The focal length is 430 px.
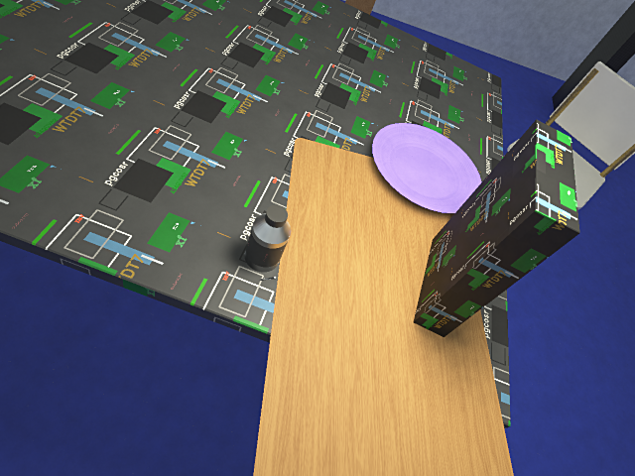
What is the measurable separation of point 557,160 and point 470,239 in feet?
0.501

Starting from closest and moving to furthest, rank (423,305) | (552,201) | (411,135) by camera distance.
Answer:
(552,201) < (423,305) < (411,135)

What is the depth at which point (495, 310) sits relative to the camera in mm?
748

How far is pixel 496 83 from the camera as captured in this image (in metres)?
1.269

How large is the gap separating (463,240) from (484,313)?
0.185 metres

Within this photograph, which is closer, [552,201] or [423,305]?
[552,201]

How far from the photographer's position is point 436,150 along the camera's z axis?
0.963m

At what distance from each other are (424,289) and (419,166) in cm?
32.3

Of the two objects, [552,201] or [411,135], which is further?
[411,135]

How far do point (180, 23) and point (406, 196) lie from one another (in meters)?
0.638

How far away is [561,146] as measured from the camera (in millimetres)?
551

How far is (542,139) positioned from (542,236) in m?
0.153

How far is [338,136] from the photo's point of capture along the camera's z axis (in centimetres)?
90.2

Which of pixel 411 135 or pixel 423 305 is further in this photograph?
pixel 411 135

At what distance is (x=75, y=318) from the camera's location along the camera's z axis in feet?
4.771

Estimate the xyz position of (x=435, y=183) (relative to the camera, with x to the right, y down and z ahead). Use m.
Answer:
(0.254, -0.115, 0.897)

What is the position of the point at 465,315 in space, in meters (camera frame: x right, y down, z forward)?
(0.223, 0.116, 0.623)

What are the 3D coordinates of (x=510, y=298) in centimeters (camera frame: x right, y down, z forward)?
(96.2, 30.3, 205.8)

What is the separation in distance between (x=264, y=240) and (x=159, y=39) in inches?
23.00

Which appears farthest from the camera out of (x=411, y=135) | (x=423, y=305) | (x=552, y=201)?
(x=411, y=135)

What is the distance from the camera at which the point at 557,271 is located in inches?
89.64

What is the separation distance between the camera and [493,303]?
29.77 inches

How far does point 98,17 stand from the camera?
2.942 ft
